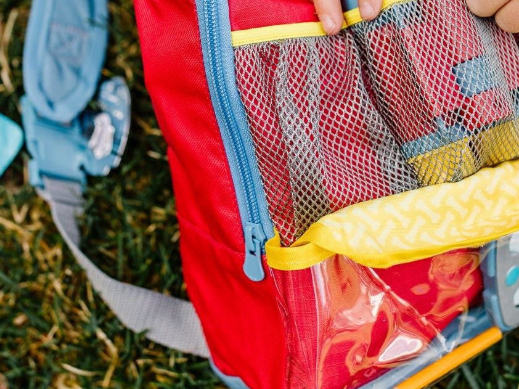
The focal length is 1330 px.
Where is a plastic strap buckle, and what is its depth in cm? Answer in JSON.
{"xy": [79, 137], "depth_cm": 75.3}
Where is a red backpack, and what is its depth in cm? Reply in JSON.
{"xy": [328, 130], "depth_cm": 61.1}
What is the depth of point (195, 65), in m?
0.612
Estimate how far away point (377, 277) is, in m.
0.621
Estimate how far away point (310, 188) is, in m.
0.609
